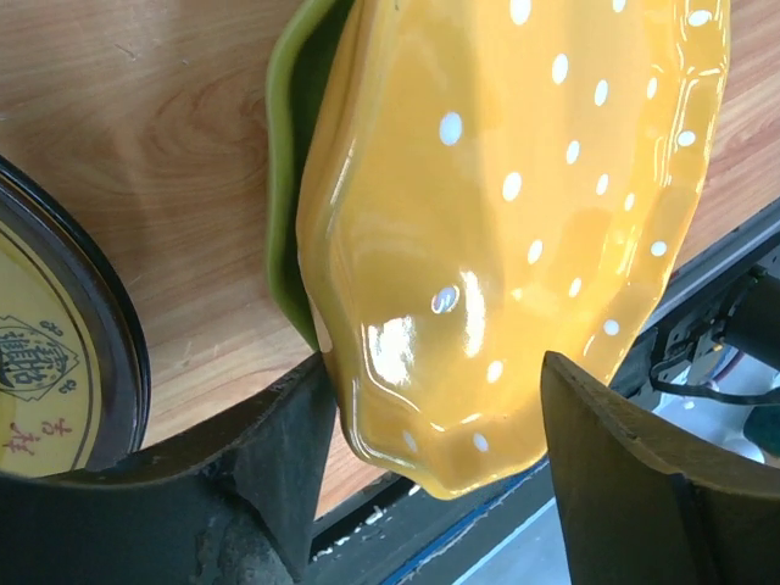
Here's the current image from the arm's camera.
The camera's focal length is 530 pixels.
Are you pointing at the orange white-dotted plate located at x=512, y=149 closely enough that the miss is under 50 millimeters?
yes
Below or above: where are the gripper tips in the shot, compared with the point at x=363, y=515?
above
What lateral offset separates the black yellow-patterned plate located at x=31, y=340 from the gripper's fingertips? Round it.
left: 9 centimeters
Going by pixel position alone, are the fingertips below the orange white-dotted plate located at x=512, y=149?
yes
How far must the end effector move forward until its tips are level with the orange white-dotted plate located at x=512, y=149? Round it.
about 6 centimeters
